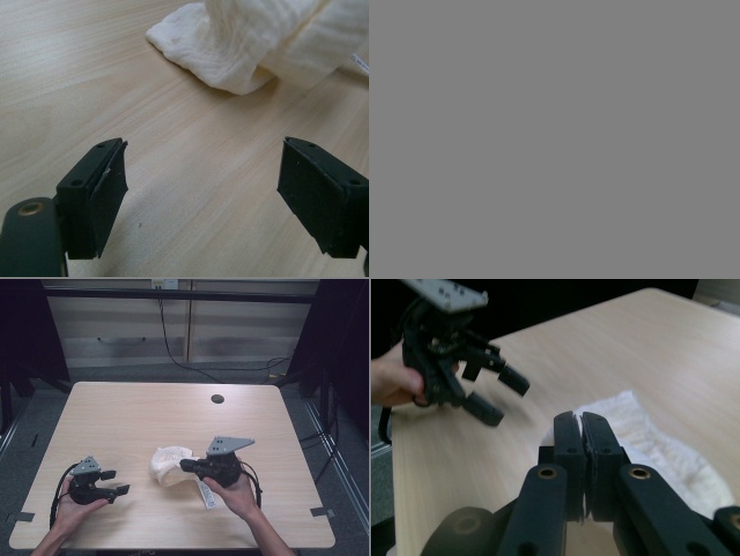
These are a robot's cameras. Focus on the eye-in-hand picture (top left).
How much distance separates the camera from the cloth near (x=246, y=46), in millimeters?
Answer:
Somewhere near 161 millimeters.
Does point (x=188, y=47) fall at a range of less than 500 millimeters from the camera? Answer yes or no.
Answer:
yes
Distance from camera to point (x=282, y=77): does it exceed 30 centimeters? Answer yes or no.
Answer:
no
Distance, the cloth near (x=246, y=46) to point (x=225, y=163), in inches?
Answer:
roughly 3.0 inches
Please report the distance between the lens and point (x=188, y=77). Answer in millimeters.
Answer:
About 198 millimeters from the camera.
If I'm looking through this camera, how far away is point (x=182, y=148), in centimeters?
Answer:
Roughly 15.7 centimeters.
